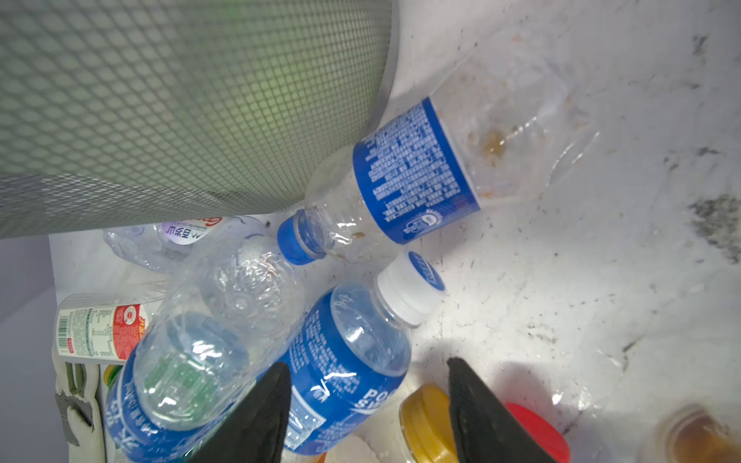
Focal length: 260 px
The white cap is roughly three centimetres across.
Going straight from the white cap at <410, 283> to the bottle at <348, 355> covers four centimetres.
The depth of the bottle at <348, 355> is twelve centimetres.
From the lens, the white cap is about twelve centimetres away.
